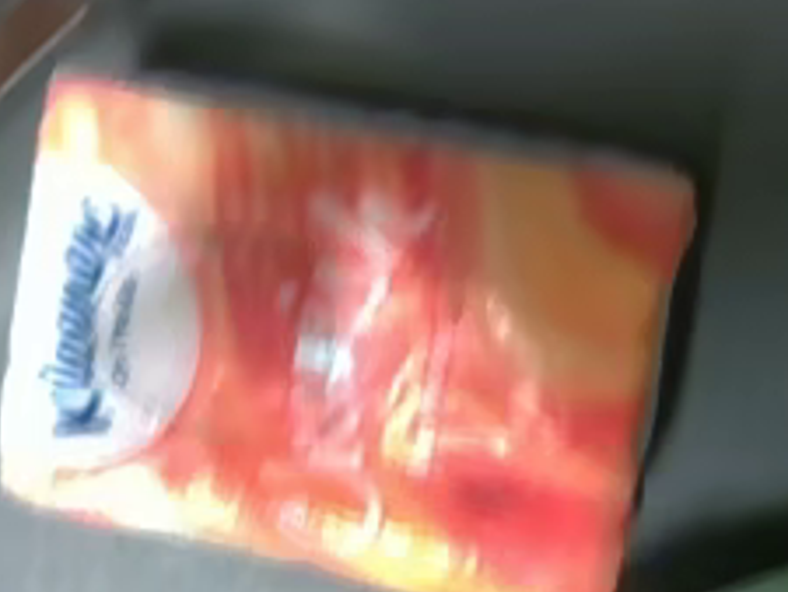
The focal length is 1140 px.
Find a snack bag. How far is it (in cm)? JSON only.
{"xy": [344, 310], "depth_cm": 12.4}
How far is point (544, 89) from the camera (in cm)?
14.3
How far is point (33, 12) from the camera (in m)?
0.134
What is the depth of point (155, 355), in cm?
13.2
